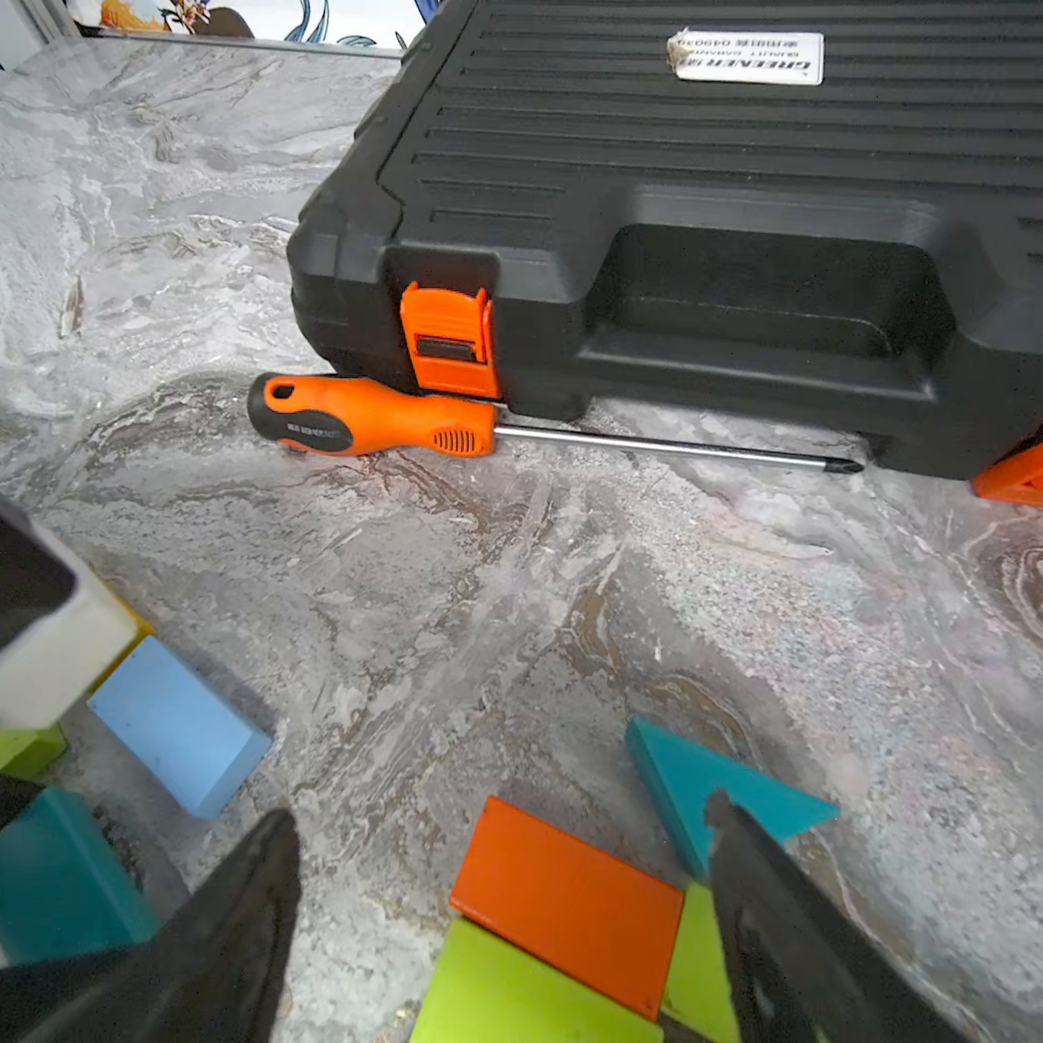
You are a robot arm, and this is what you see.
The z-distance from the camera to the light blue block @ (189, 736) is 19.7 centimeters.
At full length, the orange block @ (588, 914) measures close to 6.0 centimeters.
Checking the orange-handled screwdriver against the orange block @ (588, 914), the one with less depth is the orange block.
